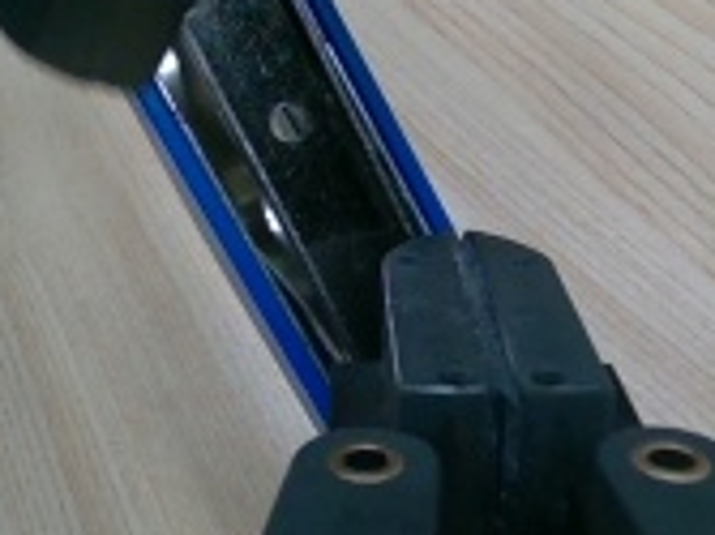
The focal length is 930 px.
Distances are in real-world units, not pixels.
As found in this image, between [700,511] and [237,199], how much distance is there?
5.7cm

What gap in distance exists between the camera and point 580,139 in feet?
0.725

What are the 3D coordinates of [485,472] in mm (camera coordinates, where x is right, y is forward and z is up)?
(11, 78, -17)

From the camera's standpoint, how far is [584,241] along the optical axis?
0.200 meters

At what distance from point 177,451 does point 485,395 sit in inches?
4.52

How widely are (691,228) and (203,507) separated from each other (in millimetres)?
115

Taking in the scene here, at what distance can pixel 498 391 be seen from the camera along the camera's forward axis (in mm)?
78

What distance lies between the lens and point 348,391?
0.087m

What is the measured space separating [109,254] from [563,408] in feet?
0.527

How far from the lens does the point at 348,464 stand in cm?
7.2

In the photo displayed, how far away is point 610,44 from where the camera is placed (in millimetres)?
243

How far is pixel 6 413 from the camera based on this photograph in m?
0.193

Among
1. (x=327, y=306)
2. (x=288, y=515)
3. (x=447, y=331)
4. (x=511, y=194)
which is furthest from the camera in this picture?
(x=511, y=194)

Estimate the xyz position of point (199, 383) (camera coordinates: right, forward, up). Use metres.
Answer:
(-0.032, 0.190, -0.023)

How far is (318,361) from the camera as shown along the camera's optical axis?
107mm

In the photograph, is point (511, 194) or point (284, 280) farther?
point (511, 194)

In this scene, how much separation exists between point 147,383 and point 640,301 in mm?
101

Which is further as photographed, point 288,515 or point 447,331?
point 447,331

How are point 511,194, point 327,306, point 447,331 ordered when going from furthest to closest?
1. point 511,194
2. point 327,306
3. point 447,331

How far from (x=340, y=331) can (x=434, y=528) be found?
0.046 m

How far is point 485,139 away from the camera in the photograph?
226 millimetres

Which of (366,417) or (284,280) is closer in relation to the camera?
(366,417)

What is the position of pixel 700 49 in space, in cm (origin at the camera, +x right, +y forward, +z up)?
(8.8, 23.7, 5.6)
